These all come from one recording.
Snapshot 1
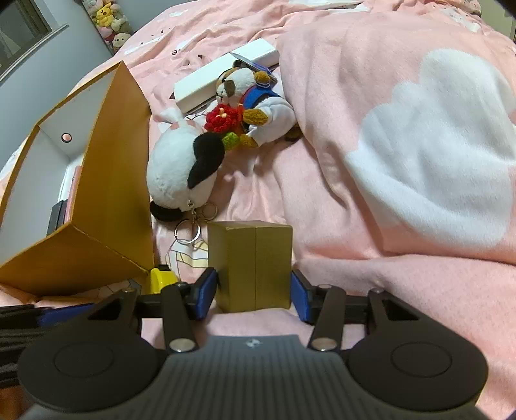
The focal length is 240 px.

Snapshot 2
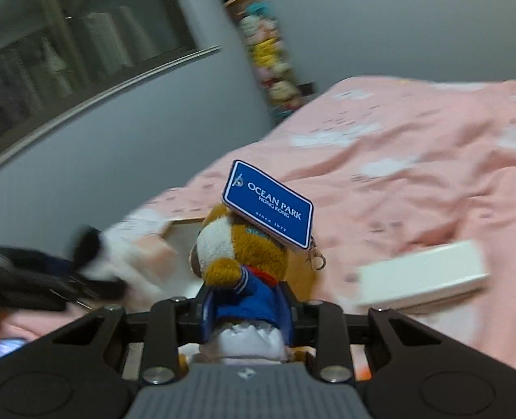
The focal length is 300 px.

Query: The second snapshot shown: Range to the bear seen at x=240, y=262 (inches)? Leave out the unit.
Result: 5.5
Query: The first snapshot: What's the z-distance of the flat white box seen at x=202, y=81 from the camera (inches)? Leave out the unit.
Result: 11.5
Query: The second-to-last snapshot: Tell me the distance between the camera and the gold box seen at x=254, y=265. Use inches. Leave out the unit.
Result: 5.3
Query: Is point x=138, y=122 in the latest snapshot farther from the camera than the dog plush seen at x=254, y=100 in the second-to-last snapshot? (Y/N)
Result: Y
